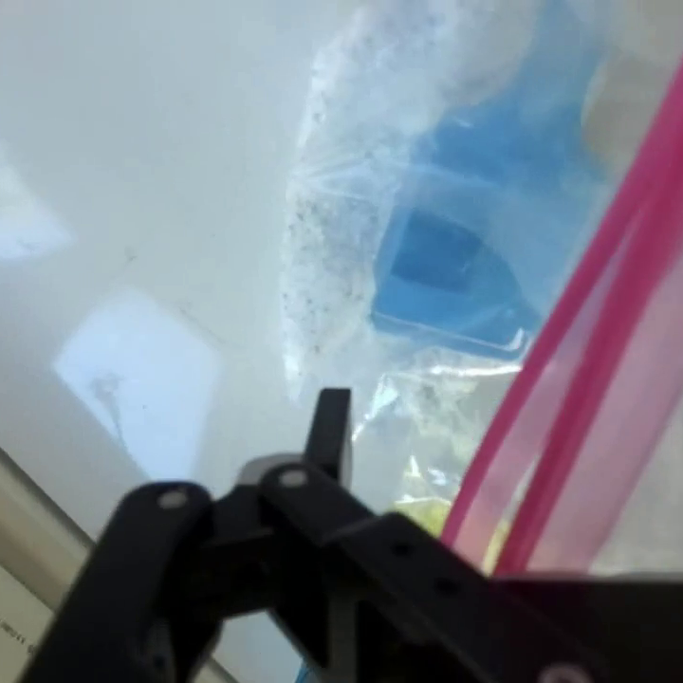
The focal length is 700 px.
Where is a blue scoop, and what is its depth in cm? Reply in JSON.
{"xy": [489, 230], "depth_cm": 30.2}
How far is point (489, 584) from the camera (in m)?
0.09
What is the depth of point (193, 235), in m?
0.29
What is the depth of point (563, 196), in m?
0.30
